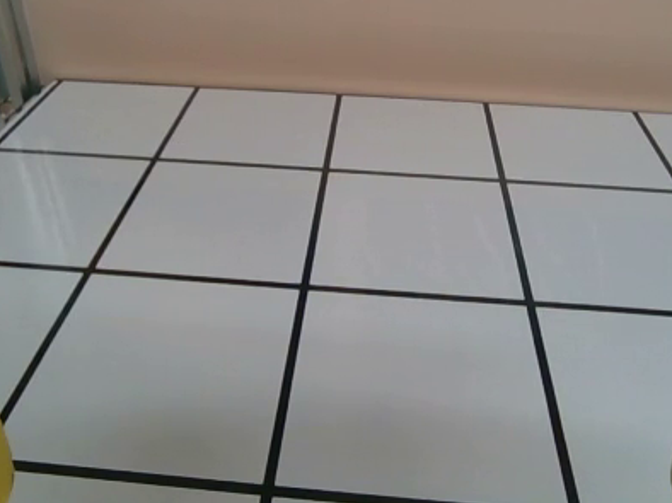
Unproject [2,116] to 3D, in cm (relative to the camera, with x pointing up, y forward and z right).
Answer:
(10.0, 49.1, -24.8)

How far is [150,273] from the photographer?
1.017 feet

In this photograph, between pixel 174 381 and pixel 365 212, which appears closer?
pixel 174 381

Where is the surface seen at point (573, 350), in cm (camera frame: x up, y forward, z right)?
(-4.0, 27.8, 9.7)

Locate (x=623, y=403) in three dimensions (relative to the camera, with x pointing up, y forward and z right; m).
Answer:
(-0.057, 0.258, 0.108)

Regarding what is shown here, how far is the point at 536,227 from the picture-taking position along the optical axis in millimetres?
345

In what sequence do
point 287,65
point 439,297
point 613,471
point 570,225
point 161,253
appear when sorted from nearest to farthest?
1. point 613,471
2. point 439,297
3. point 161,253
4. point 570,225
5. point 287,65

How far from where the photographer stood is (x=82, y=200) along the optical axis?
355mm

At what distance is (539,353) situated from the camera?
0.908ft

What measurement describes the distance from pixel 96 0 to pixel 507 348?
15.07 inches

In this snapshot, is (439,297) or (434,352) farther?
(439,297)

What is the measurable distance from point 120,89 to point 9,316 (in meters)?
0.227

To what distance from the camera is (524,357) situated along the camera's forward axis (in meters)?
0.275

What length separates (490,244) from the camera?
1.090 feet

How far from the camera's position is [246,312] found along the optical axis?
292 millimetres

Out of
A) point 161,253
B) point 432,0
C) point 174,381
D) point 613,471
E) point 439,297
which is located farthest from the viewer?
point 432,0

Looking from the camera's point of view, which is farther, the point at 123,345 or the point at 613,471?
the point at 123,345

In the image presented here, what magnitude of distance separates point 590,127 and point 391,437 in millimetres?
279

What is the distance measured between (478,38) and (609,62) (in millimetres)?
94

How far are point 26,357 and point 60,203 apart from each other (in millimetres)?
109

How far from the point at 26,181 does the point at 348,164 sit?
18.0 centimetres

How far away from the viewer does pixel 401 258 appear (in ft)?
1.058

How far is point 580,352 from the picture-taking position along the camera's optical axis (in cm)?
27.7
